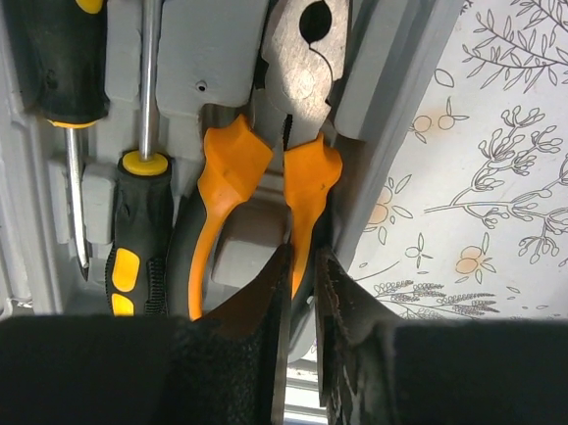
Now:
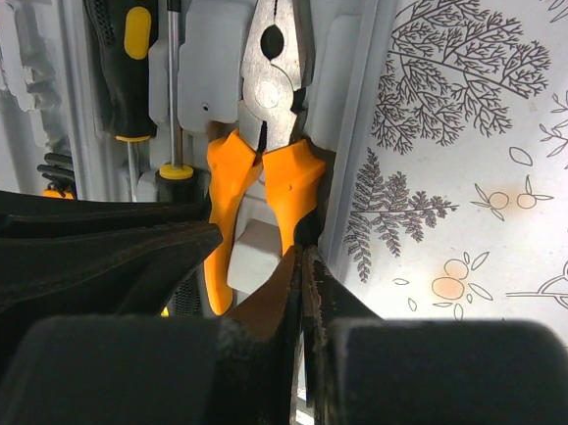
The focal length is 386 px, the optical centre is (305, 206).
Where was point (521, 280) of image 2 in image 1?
[437, 196]
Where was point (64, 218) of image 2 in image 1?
moved
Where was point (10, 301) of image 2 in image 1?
moved
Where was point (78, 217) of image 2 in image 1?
moved
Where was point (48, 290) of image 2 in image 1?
moved
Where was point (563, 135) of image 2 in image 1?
[482, 55]
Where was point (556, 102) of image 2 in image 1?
[479, 21]
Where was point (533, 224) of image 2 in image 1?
[450, 144]
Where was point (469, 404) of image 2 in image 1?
on the gripper
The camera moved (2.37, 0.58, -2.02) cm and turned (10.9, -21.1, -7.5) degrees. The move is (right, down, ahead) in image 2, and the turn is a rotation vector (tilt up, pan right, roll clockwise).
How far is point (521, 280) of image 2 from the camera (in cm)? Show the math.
Match in image 1: (437, 196)
Lens distortion: small
With the camera's turn undone = (437, 196) rotated by (-10.9, 21.1, 7.5) degrees = (629, 310)
Shift in x = 629 − 521 = 108 px
Pixels from centre = 629 − 305 = 324 px
Depth = (focal length × move right − pixels from centre × move ahead) / shift = (386 × 2.37 − 324 × (-2.02)) / 108 = (914.82 − (-654.48)) / 108 = 1569.3 / 108 = 14.5 cm
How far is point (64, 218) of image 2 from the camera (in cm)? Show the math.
Match in image 1: it moved, so can't triangulate
Estimated depth ≈ 11.3 cm
